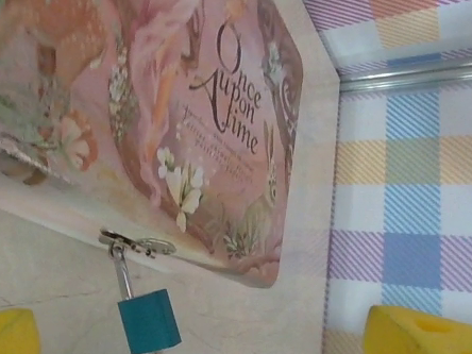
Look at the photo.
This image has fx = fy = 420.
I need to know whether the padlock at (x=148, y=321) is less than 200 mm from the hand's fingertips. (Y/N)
Y.
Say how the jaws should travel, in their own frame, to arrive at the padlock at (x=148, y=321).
Left: 21 mm, down: 63 mm, forward: 64 mm.
